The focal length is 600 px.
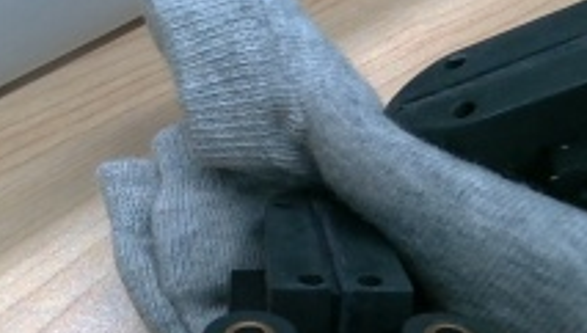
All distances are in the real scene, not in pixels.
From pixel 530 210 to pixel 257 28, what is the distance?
4.1cm

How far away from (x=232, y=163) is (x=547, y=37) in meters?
0.04

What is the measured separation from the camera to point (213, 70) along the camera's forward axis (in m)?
0.08

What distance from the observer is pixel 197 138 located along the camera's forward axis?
83mm

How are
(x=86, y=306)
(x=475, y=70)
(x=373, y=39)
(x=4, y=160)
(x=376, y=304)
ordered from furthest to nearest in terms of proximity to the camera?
1. (x=373, y=39)
2. (x=4, y=160)
3. (x=86, y=306)
4. (x=475, y=70)
5. (x=376, y=304)

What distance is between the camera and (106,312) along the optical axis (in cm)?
11.3

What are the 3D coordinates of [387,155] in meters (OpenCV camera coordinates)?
(0.011, -0.001, 0.073)

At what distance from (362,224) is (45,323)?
70 mm

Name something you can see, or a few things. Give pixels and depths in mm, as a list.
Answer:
- grey sock (321, 172): 81 mm

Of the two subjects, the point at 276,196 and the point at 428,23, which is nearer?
the point at 276,196

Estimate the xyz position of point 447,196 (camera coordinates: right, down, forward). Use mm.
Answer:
(17, 3, 67)

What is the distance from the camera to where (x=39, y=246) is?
0.12m

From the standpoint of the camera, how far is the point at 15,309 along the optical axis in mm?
112

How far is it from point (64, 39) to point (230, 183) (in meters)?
0.09

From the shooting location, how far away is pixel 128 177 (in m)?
0.10

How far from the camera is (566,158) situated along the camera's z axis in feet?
0.25

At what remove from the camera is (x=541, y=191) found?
0.08m
